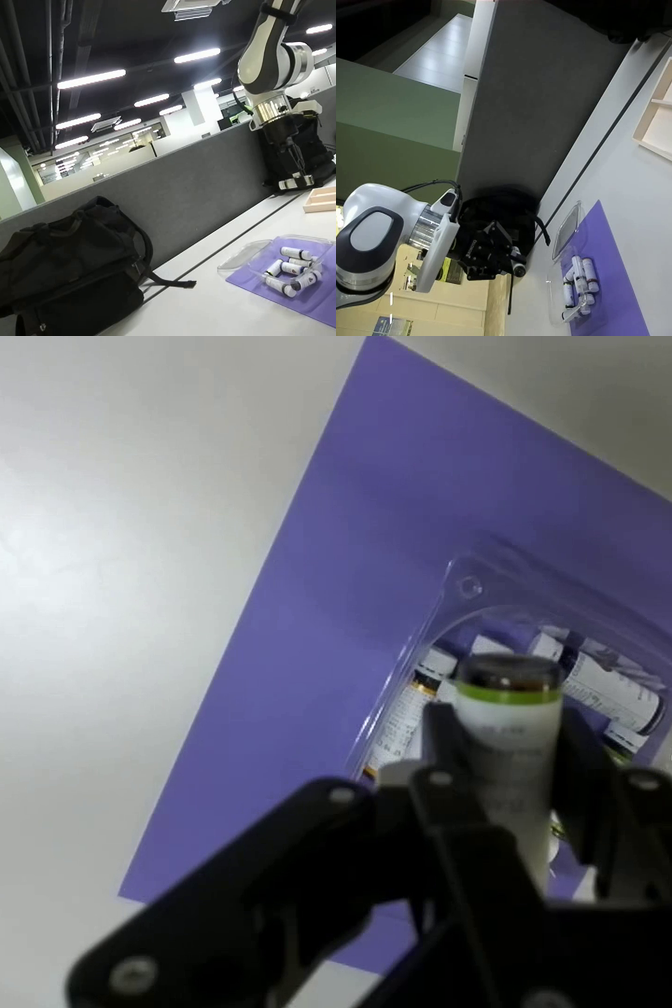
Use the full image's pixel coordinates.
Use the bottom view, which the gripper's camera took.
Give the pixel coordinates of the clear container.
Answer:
[469,587]

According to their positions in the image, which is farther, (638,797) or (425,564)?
(425,564)

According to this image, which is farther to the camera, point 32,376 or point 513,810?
point 32,376

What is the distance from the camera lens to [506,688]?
0.150 m

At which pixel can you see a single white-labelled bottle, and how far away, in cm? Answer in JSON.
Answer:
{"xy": [508, 760], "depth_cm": 15.0}

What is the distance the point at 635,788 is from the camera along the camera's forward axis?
12.2 centimetres

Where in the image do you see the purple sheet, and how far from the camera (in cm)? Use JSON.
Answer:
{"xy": [317, 617], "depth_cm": 36.4}

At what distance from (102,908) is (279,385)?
29.8 cm

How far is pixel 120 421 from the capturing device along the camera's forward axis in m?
0.332

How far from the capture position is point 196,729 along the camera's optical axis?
1.225 ft

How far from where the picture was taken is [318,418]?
0.340 m

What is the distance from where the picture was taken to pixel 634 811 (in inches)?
4.49

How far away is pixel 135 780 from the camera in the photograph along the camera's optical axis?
37.9 cm

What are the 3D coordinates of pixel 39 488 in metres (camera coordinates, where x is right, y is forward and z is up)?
(-0.140, 0.336, 0.087)

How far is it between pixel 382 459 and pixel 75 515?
0.153m

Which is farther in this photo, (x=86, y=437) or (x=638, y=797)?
(x=86, y=437)

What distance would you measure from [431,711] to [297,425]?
0.224 m

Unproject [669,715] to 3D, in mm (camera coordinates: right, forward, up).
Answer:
(203, 403, -26)

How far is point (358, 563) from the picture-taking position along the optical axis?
359 millimetres

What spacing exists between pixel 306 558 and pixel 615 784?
0.834ft
